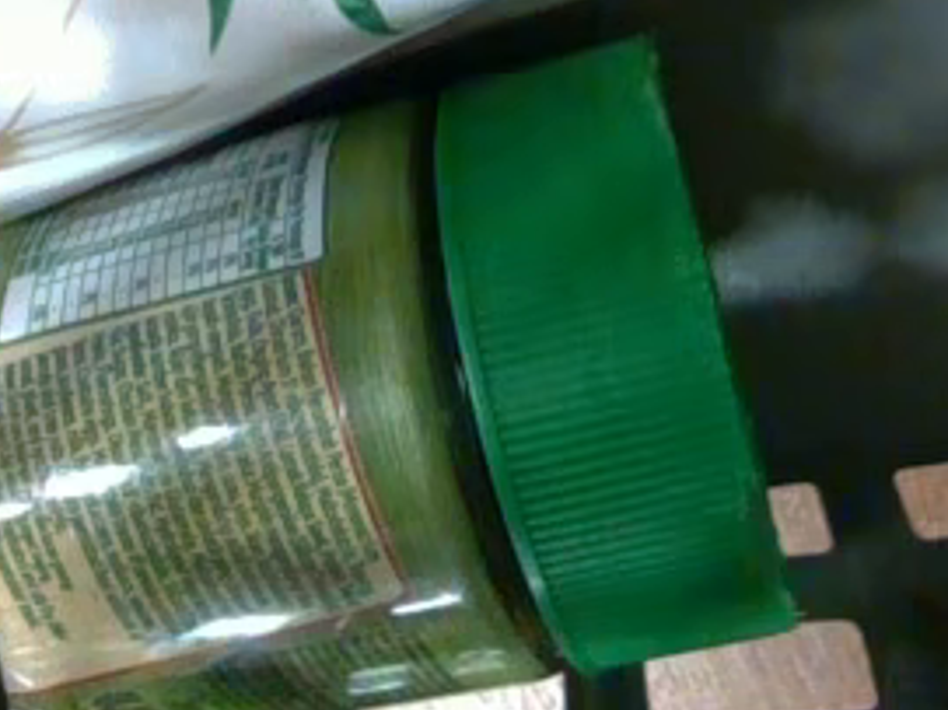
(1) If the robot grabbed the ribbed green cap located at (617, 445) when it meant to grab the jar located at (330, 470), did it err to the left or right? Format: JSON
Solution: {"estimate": "right"}
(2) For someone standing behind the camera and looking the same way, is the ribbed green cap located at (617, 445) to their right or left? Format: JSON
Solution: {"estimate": "right"}
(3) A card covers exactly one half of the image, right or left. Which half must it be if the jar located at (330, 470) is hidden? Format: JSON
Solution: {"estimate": "left"}
